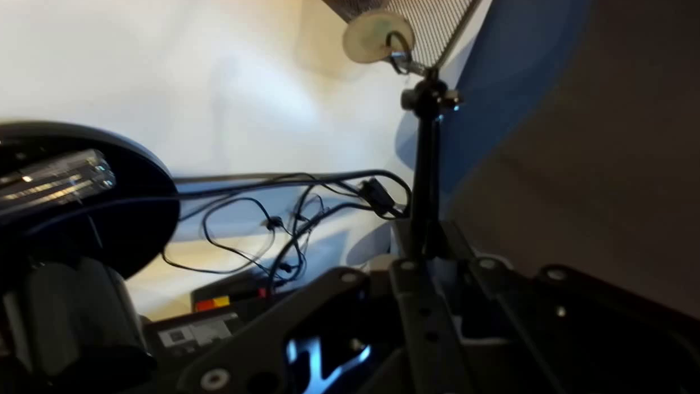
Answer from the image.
The photo places the spot at pixel (326,377) at a depth of 11 centimeters.
Relative to the camera, the spot at pixel (202,112) is deeper than the spot at pixel (58,119) by 7 centimeters.
Measured from the camera, the spot at pixel (533,177) is 50 centimeters away.
